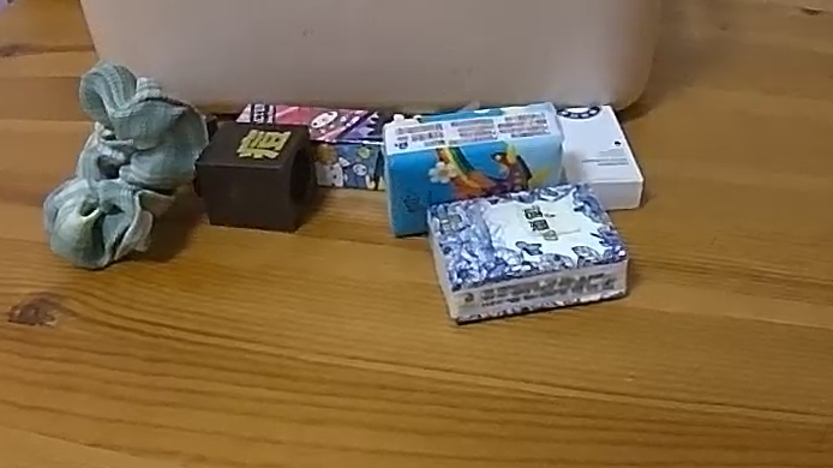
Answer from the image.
Query: If the robot kept only the right half of the image, would the blue-and-white floral tissue pack still be visible?
(A) yes (B) no
Result: (A)
Query: Pulling the blue-and-white floral tissue pack toward the side edge of the photo it's closest to: right or left?
(A) left (B) right
Result: (B)
